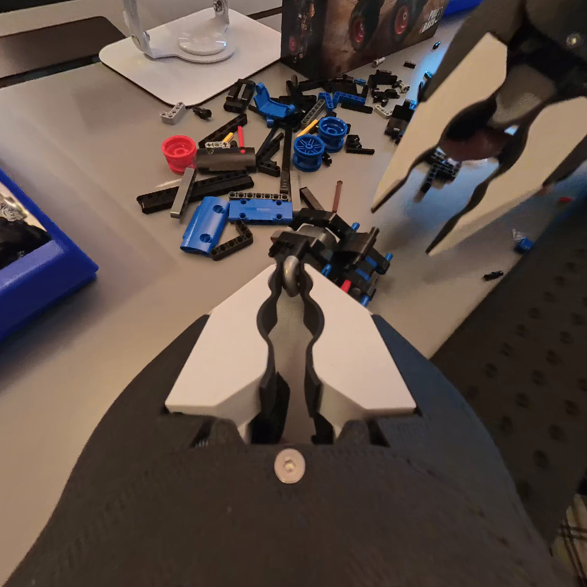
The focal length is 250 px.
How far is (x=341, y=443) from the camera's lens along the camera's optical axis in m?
0.056

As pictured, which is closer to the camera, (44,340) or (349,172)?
(44,340)

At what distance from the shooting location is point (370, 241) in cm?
15.8

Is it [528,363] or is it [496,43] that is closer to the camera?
[496,43]

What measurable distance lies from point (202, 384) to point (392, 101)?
0.403 meters

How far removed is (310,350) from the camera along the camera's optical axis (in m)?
0.080

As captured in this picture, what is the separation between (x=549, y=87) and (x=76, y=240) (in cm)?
33.8

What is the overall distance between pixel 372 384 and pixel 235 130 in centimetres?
30.3

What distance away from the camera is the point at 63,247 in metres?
0.143

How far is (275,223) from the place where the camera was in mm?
226

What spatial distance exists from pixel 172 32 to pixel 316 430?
1.695 ft

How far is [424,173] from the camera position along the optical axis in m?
0.272

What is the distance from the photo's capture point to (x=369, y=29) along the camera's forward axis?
0.317 metres

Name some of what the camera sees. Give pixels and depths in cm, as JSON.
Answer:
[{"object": "red hub", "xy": [177, 152], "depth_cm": 23.6}]

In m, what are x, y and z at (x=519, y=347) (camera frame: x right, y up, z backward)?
(0.157, -0.038, -0.176)

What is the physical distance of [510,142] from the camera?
15.1cm

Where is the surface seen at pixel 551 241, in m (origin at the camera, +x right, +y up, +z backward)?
(0.230, 0.046, -0.225)

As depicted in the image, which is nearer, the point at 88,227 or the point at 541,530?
the point at 541,530
